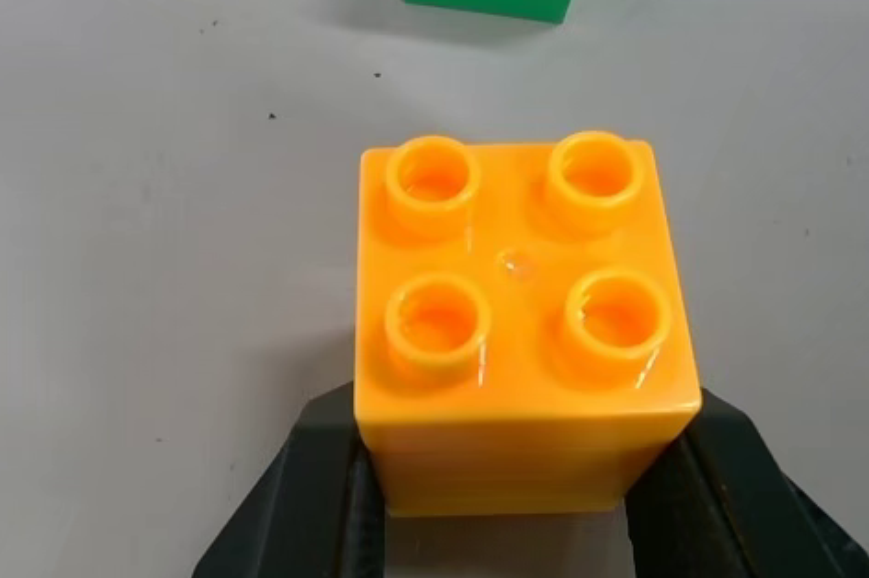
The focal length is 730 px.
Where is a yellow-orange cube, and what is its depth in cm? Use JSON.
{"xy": [527, 378], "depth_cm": 7.2}
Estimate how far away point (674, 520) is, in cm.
7.6
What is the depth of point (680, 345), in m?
0.075
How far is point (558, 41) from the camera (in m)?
0.139
